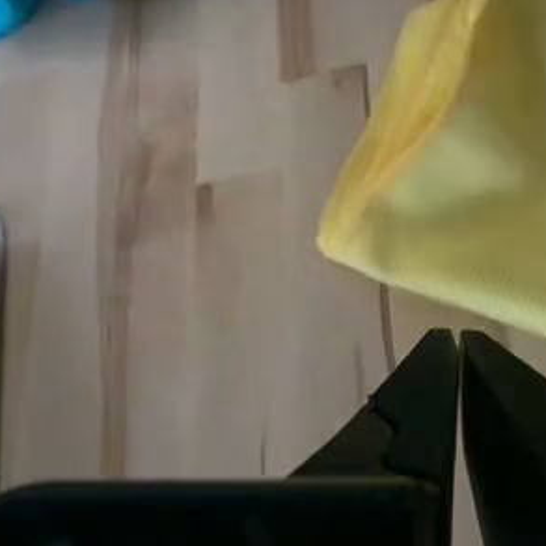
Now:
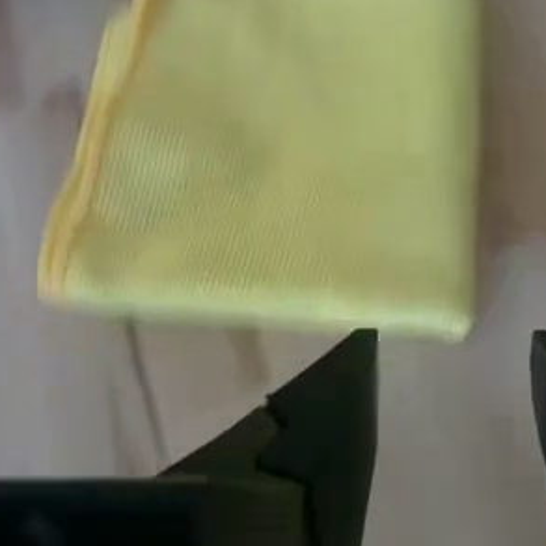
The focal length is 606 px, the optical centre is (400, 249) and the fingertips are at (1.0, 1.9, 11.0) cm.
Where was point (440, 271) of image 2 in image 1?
out of view
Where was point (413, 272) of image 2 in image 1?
out of view
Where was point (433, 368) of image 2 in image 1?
out of view
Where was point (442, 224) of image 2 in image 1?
out of view
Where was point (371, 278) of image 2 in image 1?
out of view
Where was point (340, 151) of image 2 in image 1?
out of view
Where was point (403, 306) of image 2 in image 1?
out of view
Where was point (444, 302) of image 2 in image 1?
out of view
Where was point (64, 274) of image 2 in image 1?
[351, 241]
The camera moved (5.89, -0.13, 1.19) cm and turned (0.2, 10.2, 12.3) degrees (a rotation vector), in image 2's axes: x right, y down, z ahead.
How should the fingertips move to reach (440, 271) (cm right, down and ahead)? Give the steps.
Match in image 1: out of view, so can't triangulate
Depth: about 20.0 cm
Right of the camera = (x - centre x) * depth / focal length = (440 - 400) * 20.0 / 606 = 1.3 cm
Down from the camera = (y - centre y) * depth / focal length = (271 - 249) * 20.0 / 606 = 0.7 cm
Offset = (right, down, depth) - fingertips = (1.3, 0.7, 20.0) - (1.0, 1.9, 11.0) = (0.3, -1.2, 9.0) cm
Between the fingers? no
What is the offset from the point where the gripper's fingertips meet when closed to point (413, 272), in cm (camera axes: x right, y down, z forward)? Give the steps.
Match in image 1: out of view, so can't triangulate
Depth: about 20.1 cm
Right of the camera = (x - centre x) * depth / focal length = (413 - 400) * 20.1 / 606 = 0.4 cm
Down from the camera = (y - centre y) * depth / focal length = (272 - 249) * 20.1 / 606 = 0.8 cm
Offset = (right, down, depth) - fingertips = (0.4, 0.8, 20.1) - (1.0, 1.9, 11.0) = (-0.6, -1.1, 9.1) cm
Between the fingers? no
